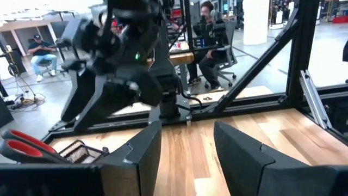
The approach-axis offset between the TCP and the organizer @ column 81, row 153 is 9.1 inches.
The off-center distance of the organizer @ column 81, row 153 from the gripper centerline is 8.7 inches left.
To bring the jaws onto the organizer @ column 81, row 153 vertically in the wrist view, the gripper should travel 7.6 inches down.
